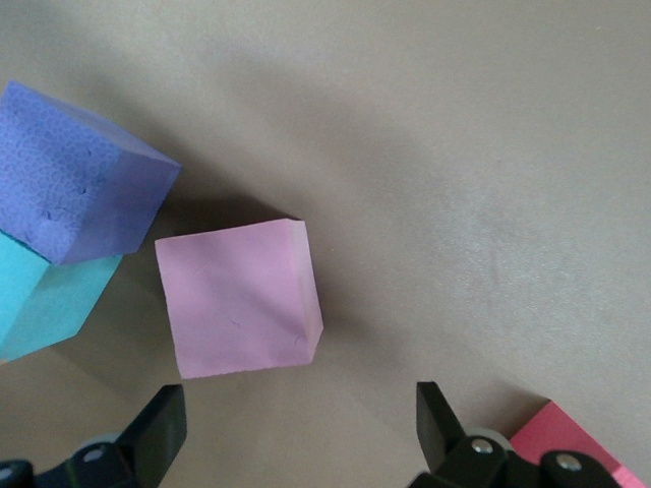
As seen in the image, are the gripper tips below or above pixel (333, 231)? below
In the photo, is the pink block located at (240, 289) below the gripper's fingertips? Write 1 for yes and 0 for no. 0
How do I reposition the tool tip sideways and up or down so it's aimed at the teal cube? 12.2 centimeters left, 3.1 centimeters up
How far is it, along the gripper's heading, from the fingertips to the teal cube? 2.7 centimeters
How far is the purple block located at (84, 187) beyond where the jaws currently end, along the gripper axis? 0.9 centimeters
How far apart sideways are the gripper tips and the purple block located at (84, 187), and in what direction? 9.0 centimeters left
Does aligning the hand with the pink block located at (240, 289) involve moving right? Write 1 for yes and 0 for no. 0
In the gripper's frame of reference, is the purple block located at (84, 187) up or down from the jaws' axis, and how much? 8.4 centimeters up
